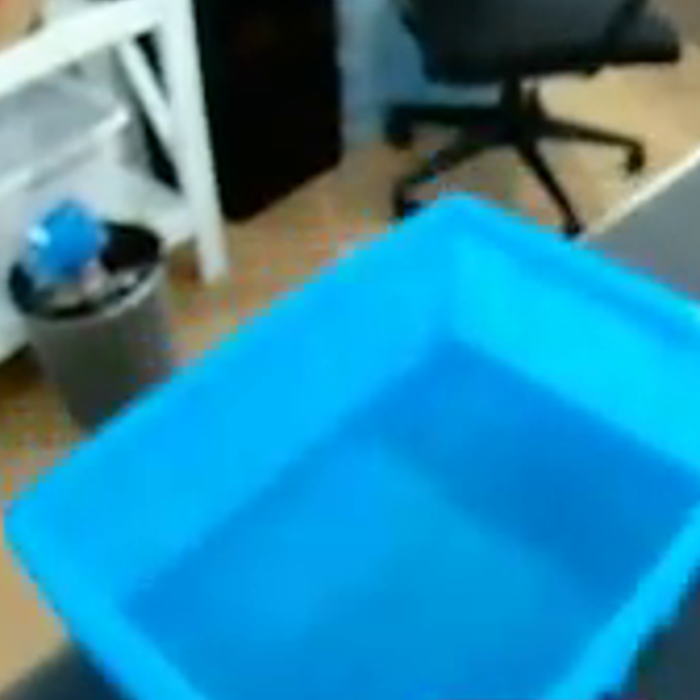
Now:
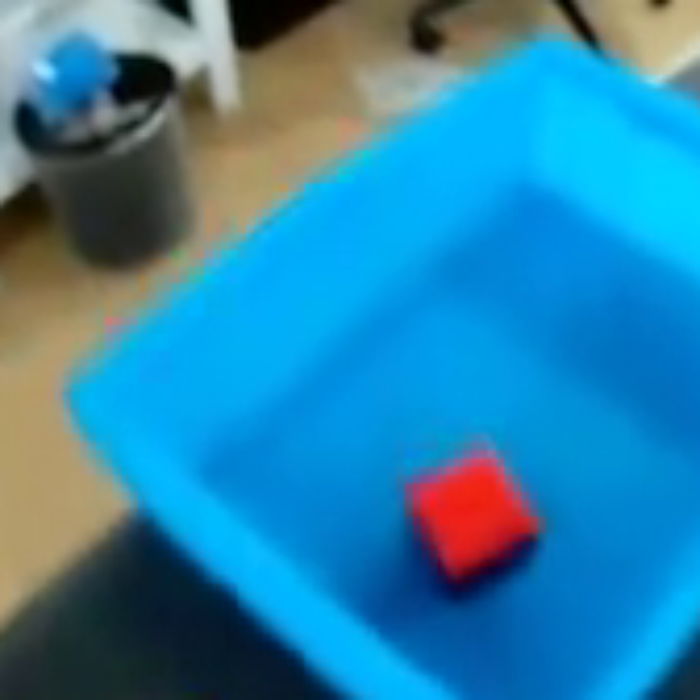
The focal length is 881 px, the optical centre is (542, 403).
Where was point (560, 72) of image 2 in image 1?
[467, 222]
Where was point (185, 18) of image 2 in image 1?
[173, 187]
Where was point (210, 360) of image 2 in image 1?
[130, 495]
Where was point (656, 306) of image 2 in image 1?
[565, 449]
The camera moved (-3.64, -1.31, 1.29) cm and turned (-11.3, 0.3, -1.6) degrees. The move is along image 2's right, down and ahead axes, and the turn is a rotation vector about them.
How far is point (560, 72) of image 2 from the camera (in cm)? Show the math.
In image 1: (467, 222)
Lens distortion: too large to triangulate
Depth by eye ~ 32.0 cm
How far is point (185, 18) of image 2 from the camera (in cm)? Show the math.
In image 1: (173, 187)
Lens distortion: too large to triangulate
Depth by eye ~ 136.3 cm
